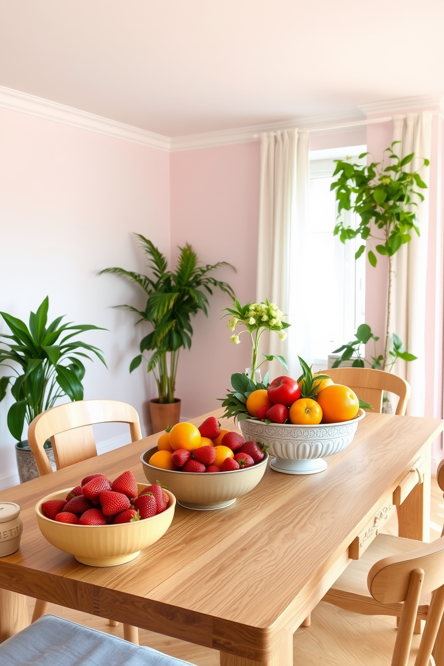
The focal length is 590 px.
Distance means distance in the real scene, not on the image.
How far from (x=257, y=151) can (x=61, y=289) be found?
191cm

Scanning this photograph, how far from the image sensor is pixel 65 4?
2.57 metres

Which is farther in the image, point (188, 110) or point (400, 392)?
point (188, 110)

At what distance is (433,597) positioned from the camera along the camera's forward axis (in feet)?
3.75

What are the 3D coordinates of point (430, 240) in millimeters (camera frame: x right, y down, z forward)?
(1411, -626, 4004)

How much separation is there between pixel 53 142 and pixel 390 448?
323 centimetres

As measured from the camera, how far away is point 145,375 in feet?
16.7

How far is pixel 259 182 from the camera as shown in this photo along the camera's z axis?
15.6 feet

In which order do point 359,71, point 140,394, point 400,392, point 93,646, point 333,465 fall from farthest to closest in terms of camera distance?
point 140,394
point 359,71
point 400,392
point 333,465
point 93,646

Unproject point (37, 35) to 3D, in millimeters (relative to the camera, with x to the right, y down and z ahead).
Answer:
(-903, -1455, 2893)

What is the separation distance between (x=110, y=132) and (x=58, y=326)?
155 centimetres

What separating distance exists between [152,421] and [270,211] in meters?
1.99

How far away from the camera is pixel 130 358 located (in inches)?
194

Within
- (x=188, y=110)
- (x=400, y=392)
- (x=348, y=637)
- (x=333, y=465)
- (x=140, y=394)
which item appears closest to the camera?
(x=333, y=465)

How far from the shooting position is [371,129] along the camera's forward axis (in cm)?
414

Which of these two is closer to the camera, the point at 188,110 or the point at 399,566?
the point at 399,566

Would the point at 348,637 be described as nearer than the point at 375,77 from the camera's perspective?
Yes

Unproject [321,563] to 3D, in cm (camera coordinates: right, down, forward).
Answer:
(19, 43, 111)

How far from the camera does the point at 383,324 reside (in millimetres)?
4164

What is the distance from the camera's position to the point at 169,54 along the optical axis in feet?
10.4

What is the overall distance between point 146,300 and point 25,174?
60.5 inches

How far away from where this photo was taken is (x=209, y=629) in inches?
36.9

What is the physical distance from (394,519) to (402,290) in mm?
1526
